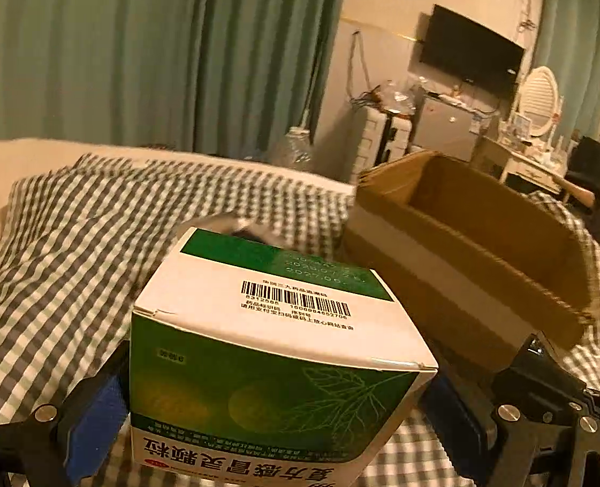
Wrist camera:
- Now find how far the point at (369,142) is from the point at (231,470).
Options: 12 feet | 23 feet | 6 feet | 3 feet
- 6 feet
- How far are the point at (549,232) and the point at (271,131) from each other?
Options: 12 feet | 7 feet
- 7 feet
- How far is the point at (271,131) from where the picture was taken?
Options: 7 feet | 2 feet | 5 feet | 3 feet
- 7 feet
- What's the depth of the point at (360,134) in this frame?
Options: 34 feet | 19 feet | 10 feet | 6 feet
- 6 feet
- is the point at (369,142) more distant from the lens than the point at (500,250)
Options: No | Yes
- Yes
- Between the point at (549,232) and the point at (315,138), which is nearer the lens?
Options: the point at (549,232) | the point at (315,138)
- the point at (549,232)
